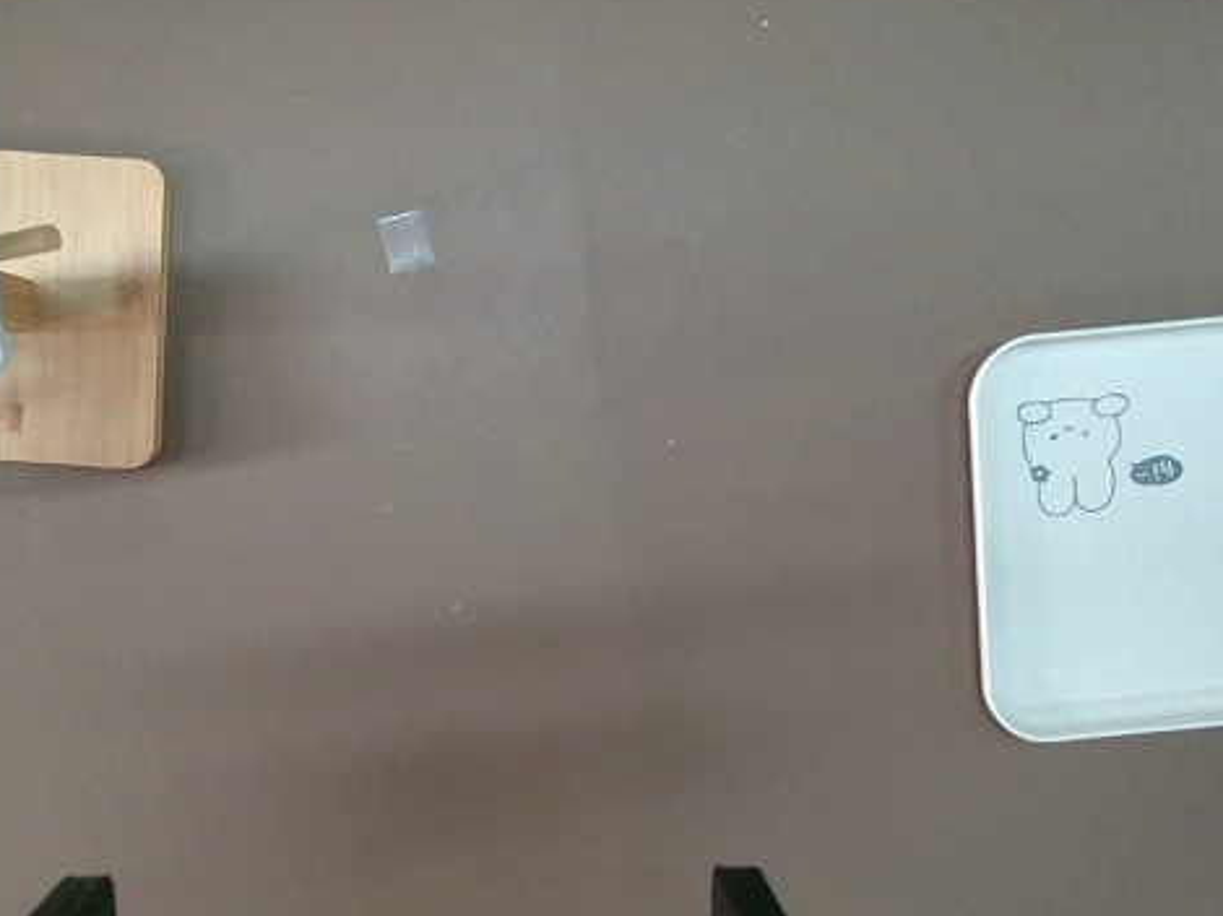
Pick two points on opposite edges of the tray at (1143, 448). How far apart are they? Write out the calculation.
True size ≈ 22.0 cm
Edges: (1137, 325), (1154, 730)
Apparent size = √((1154 - 1137)² + (730 - 325)²) = 405 px
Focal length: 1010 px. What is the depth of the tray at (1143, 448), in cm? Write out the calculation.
Depth = focal length · true size / apparent size = 1010 · 22.0 / 405 = 54.9 cm
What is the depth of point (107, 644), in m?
0.55
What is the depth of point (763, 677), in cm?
54.8
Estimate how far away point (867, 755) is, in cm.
55.2
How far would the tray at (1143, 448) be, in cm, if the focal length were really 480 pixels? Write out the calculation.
Depth = focal length · true size / apparent size = 480 · 22.0 / 405 = 26.1 cm
